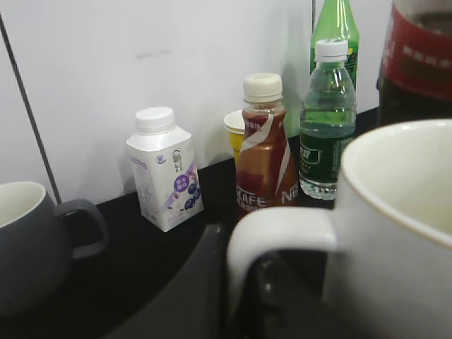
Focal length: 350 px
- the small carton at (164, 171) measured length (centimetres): 12.5
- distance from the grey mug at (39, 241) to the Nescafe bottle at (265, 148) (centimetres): 19.3
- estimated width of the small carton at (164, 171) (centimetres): 6.6
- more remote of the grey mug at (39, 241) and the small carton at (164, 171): small carton
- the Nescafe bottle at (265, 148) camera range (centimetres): 28.7
